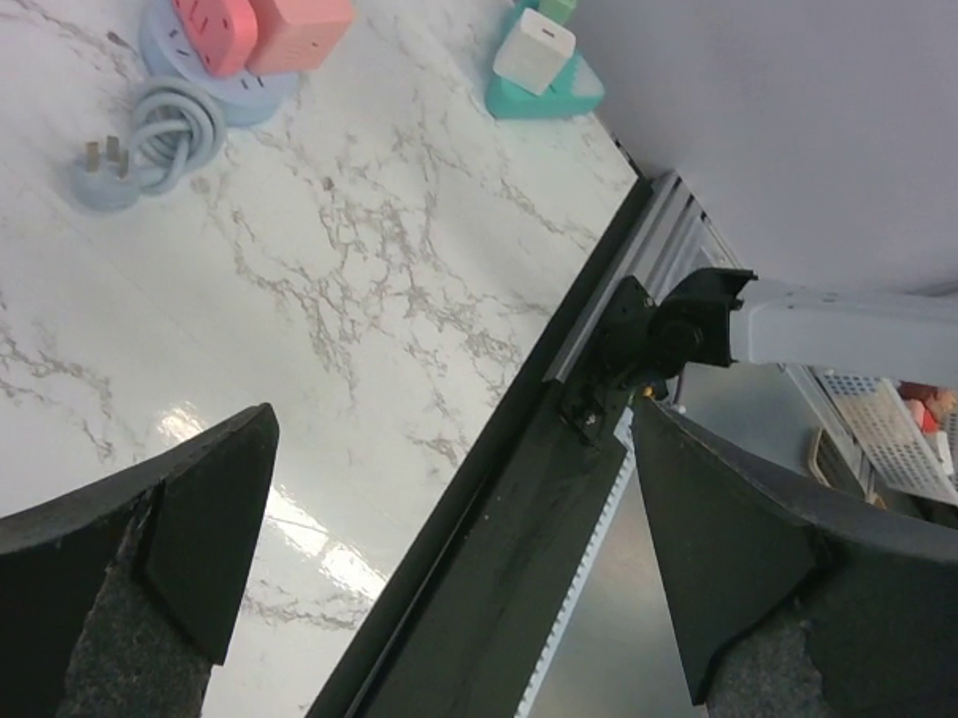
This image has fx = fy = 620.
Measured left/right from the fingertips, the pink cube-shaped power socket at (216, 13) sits 14.3 centimetres to the left.
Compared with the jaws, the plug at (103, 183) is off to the left.
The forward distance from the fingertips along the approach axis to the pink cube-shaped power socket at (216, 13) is 30.5 centimetres.
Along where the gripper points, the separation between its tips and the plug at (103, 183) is 21.8 centimetres.
